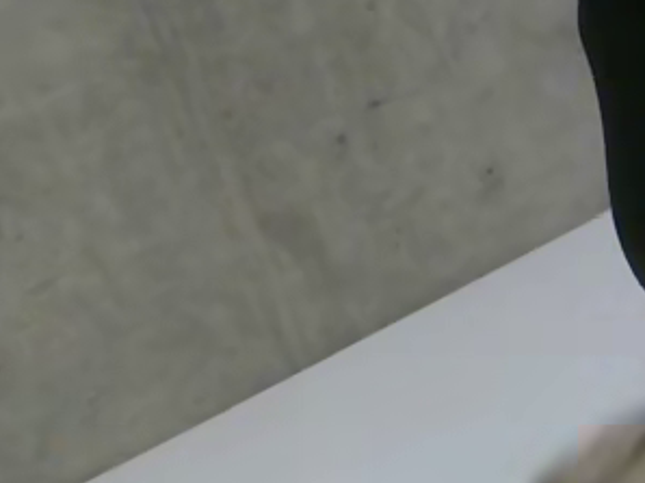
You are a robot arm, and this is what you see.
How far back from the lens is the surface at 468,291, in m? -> 0.706
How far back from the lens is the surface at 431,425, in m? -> 0.507
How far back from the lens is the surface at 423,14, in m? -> 0.687
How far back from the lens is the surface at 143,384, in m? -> 0.622
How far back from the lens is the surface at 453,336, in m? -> 0.620
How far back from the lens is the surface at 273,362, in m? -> 0.659
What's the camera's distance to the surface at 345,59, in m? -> 0.664
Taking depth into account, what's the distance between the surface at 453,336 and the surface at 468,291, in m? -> 0.093
